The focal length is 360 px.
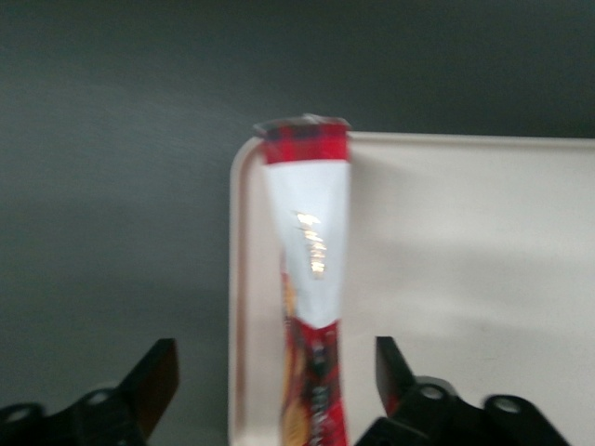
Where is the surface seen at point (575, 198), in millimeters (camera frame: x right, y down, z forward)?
(198, -21, 257)

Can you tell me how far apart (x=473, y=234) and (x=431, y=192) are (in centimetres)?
4.4

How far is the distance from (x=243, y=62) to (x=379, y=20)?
0.333ft

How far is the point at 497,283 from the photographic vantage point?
266mm

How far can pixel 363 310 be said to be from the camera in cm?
27.4

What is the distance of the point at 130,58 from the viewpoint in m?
0.27

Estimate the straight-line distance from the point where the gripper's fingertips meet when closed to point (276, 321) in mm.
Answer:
117

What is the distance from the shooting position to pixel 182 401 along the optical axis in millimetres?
290

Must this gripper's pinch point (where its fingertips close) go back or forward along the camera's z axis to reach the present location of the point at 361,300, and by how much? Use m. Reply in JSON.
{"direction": "forward", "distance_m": 0.110}

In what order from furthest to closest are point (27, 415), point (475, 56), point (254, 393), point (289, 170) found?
point (254, 393)
point (475, 56)
point (289, 170)
point (27, 415)

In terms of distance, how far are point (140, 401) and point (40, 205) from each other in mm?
236

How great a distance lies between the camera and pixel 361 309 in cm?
27.4

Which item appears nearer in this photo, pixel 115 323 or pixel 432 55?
pixel 432 55

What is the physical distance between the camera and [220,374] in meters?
0.29

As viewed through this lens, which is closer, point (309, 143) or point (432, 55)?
point (309, 143)

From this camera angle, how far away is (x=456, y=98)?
0.26m

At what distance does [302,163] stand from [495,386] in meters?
0.24

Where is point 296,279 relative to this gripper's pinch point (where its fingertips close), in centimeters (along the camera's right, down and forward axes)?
(1.0, -3.0, -0.6)

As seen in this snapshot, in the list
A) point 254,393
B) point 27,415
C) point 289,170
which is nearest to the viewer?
point 27,415

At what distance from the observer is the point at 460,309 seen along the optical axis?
10.59 inches

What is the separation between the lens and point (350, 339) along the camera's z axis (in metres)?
0.28

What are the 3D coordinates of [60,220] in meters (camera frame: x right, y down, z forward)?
(-0.187, -0.006, 0.280)

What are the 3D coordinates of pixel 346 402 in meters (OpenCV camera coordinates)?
(0.036, 0.137, 0.282)

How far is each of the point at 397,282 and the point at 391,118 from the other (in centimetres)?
12.0

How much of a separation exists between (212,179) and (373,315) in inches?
6.27

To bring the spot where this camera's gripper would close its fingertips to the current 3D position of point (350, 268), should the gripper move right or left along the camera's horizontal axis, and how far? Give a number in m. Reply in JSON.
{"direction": "right", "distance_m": 0.050}

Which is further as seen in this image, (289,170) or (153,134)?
(153,134)
